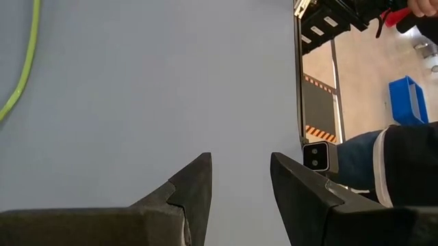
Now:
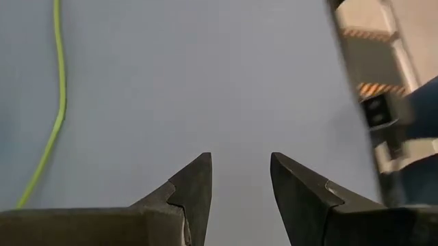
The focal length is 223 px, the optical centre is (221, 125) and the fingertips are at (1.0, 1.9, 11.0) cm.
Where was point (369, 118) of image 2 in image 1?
[307, 162]
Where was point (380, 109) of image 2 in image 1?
[317, 156]
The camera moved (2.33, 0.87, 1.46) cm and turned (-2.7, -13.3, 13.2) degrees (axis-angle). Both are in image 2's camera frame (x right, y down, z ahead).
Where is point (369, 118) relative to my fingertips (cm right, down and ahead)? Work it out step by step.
Same point in image 1: (307, 162)
Lens distortion: small, but there's too little parallax to triangulate reliably
Depth by eye ~ 28.9 cm
Right of the camera ~ 19.6 cm
Down from the camera ~ -0.9 cm
From the fingertips = (right, down, depth) - fingertips = (19.6, -0.9, 28.9) - (1.0, 1.9, 11.0) = (18.6, -2.8, 17.9) cm
Between the fingers? no
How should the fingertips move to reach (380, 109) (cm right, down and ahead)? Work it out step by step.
Same point in image 1: (317, 156)
Lens distortion: small, but there's too little parallax to triangulate reliably
Depth by eye ~ 27.7 cm
Right of the camera ~ 20.1 cm
Down from the camera ~ -2.0 cm
From the fingertips = (right, down, depth) - fingertips = (20.1, -2.0, 27.7) - (1.0, 1.9, 11.0) = (19.1, -3.9, 16.7) cm
Between the fingers? no
